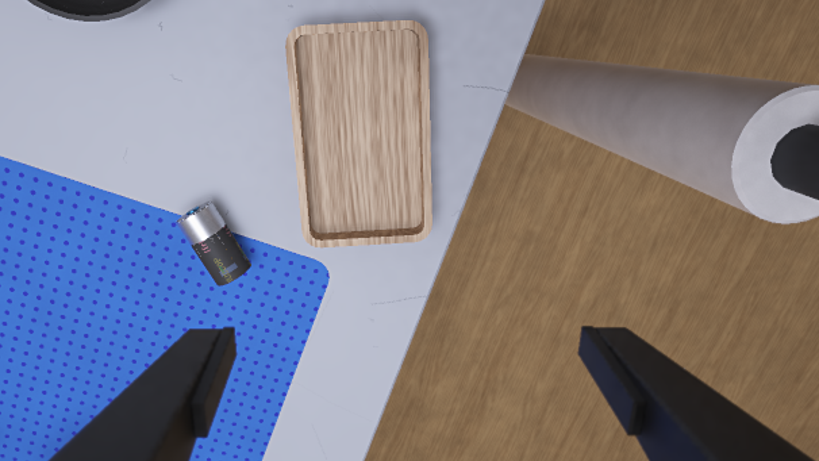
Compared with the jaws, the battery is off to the left.
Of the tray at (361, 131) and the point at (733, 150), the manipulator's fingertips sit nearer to the tray.
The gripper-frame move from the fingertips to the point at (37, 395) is 247 millimeters to the left, 199 millimeters down and 256 millimeters forward.
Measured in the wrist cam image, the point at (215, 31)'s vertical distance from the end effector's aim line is 52 millimeters up.
